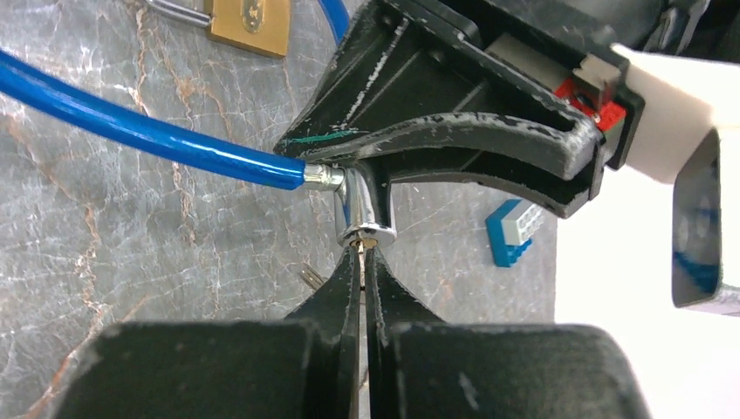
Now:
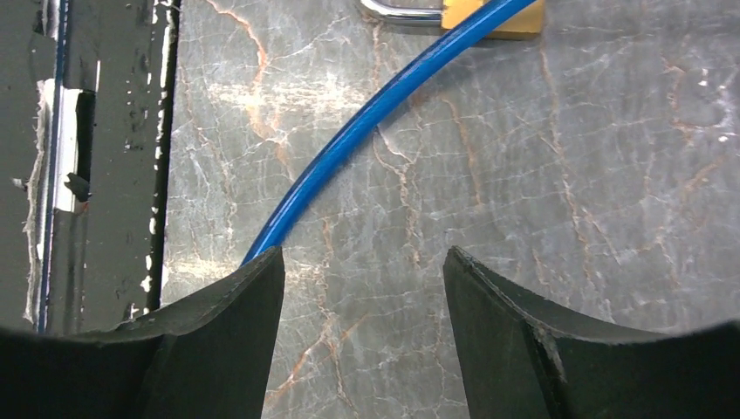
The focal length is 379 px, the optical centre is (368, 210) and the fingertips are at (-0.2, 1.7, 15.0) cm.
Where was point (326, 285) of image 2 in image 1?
[94, 276]
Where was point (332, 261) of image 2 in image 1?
[100, 250]
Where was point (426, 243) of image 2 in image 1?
[200, 222]
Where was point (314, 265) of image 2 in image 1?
[76, 257]
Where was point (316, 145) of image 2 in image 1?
[70, 124]
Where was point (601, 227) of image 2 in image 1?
[326, 202]
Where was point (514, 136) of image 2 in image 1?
[267, 133]
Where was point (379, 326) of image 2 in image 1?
[158, 306]
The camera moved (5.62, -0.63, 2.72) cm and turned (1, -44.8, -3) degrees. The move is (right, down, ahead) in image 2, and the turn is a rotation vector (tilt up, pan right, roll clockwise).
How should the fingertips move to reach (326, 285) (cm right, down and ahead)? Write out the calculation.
Match in image 1: (94, 276)
Lens distortion: small
With the camera's turn undone = (94, 276) rotated by (-1, 44.8, 3) degrees = (425, 266)
Parallax in x = 425 − 326 = 99 px
Pixels from centre = 425 − 368 = 57 px
Depth = (focal length × move right − pixels from centre × move ahead) ÷ parallax = (379 × 5.62 − 57 × 2.72) ÷ 99 = (2129.98 − 155.04) ÷ 99 = 1974.94 ÷ 99 = 19.9 cm
Right of the camera = (x − centre x) × depth ÷ focal length = (326 − 368) × 19.9 ÷ 379 = -2.2 cm
Down from the camera = (y − centre y) × depth ÷ focal length = (285 − 210) × 19.9 ÷ 379 = 3.9 cm
Offset = (right, down, depth) − fingertips = (-2.2, 3.9, 19.9) − (-0.2, 1.7, 15.0) = (-2.0, 2.2, 4.9) cm
If I closed now, would that point be between the fingertips? no
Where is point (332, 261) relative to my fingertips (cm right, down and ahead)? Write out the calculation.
Match in image 1: (100, 250)
Lens distortion: small
With the camera's turn undone = (100, 250) rotated by (-1, 44.8, 3) degrees = (430, 245)
Parallax in x = 430 − 332 = 98 px
Pixels from centre = 430 − 368 = 62 px
Depth = (focal length × move right − pixels from centre × move ahead) ÷ parallax = (379 × 5.62 − 62 × 2.72) ÷ 98 = (2129.98 − 168.64) ÷ 98 = 1961.34 ÷ 98 = 20.0 cm
Right of the camera = (x − centre x) × depth ÷ focal length = (332 − 368) × 20.0 ÷ 379 = -1.9 cm
Down from the camera = (y − centre y) × depth ÷ focal length = (261 − 210) × 20.0 ÷ 379 = 2.7 cm
Offset = (right, down, depth) − fingertips = (-1.9, 2.7, 20.0) − (-0.2, 1.7, 15.0) = (-1.7, 1.0, 5.0) cm
If I closed now, would that point be between the fingertips? no
